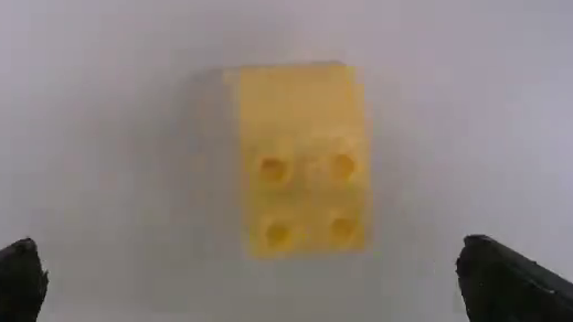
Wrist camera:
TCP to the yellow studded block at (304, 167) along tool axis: 2cm.
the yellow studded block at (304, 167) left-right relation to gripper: Right.
